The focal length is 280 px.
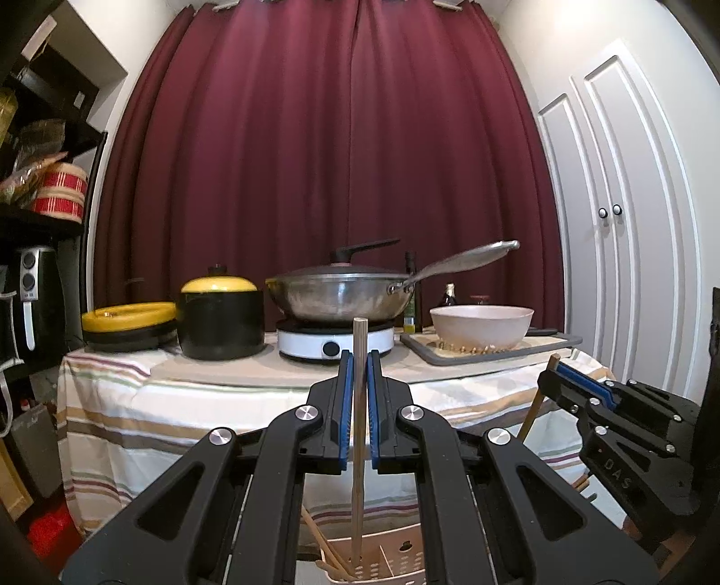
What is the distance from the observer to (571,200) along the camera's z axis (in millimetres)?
822

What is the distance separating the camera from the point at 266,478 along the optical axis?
4.9cm

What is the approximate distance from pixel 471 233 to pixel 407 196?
267 mm

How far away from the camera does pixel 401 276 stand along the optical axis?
1.601ft

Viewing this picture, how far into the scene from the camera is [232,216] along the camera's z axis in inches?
33.71

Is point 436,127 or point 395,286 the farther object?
point 436,127

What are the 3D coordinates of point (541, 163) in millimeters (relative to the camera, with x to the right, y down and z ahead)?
(677, -480, 798)

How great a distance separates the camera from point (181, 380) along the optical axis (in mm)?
410

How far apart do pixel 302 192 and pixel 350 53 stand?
2.102ft

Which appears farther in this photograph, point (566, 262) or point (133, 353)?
point (566, 262)

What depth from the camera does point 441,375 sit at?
458 millimetres

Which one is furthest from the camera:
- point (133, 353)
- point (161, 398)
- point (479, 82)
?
point (479, 82)

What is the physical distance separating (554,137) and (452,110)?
47.3 centimetres

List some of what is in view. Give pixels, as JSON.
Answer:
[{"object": "perforated white utensil basket", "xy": [396, 560]}, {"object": "wooden chopstick", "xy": [359, 432]}]

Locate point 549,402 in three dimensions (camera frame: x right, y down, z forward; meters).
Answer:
(0.345, 0.204, 0.390)

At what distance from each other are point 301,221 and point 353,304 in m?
0.515

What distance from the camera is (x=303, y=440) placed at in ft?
0.227

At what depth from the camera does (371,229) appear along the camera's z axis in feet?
2.918
